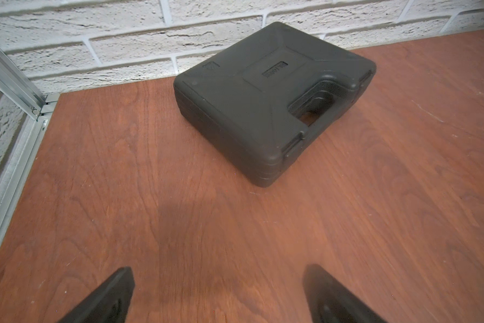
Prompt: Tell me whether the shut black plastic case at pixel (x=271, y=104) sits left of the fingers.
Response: no

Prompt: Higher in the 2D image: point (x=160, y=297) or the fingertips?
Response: the fingertips

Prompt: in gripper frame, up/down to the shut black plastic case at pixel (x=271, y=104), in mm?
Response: 49mm up

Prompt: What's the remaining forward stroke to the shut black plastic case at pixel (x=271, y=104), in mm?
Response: 166mm

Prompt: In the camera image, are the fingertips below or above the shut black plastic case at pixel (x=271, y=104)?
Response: below

